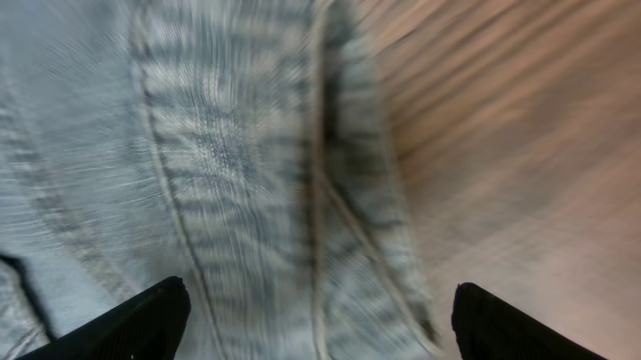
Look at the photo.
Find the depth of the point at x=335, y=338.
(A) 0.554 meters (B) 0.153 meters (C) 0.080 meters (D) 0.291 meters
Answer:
B
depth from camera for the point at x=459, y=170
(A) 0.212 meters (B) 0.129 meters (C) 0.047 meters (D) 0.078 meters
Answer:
B
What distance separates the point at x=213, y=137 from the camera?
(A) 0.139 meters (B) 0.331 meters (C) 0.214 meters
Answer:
A
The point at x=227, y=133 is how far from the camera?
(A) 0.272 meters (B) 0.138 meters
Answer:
B
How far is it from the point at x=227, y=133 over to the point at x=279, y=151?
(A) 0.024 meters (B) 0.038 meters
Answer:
A
